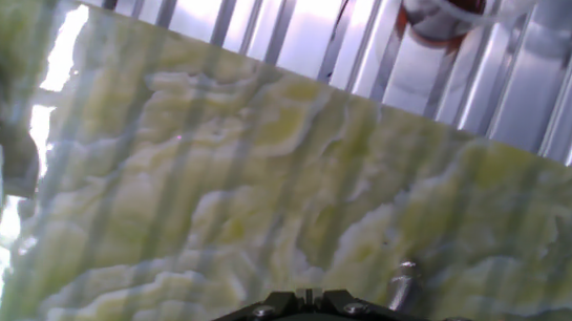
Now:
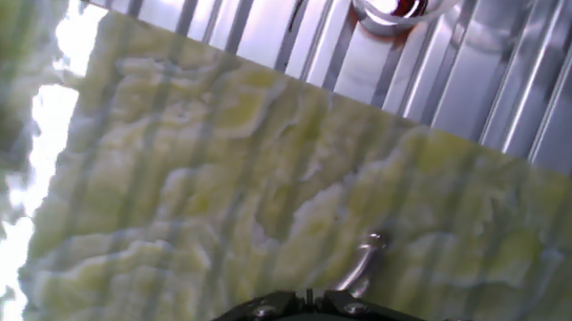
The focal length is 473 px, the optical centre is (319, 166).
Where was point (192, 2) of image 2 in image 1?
[226, 11]
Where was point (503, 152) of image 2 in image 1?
[567, 165]
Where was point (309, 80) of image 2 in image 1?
[355, 91]
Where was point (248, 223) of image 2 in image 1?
[289, 250]
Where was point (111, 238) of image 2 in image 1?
[135, 270]
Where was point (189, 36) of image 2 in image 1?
[225, 47]
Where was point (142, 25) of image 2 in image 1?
[173, 36]
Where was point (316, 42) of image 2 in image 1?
[361, 51]
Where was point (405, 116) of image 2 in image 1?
[461, 128]
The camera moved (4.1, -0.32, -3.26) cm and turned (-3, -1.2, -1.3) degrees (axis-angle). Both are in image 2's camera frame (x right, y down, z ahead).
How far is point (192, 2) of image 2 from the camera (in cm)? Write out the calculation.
Match in image 1: (226, 11)
Lens distortion: small
With the camera's turn undone = (226, 11) rotated by (3, 1.2, 1.3) degrees = (238, -18)
Disparity in x = 238 − 192 = 46 px
Pixels from centre = 238 − 319 = -81 px
Depth = (focal length × move right − pixels from centre × move ahead) / disparity = (473 × 4.1 − (-81) × (-3.26)) / 46 = (1939.3 − 264.06) / 46 = 1675.24 / 46 = 36.4 cm
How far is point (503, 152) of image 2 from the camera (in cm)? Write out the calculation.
Match in image 1: (567, 165)
Lens distortion: small
With the camera's turn undone = (567, 165) rotated by (3, 1.2, 1.3) degrees = (580, 146)
Disparity in x = 580 − 503 = 77 px
Pixels from centre = 580 − 319 = 261 px
Depth = (focal length × move right − pixels from centre × move ahead) / disparity = (473 × 4.1 − 261 × (-3.26)) / 77 = (1939.3 − (-850.86)) / 77 = 2790.16 / 77 = 36.2 cm
